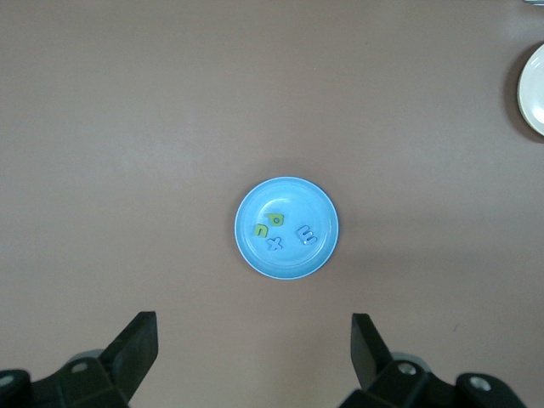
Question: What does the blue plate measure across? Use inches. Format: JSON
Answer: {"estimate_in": 7.9}

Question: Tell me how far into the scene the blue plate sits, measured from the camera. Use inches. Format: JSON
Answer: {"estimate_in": 25.8}

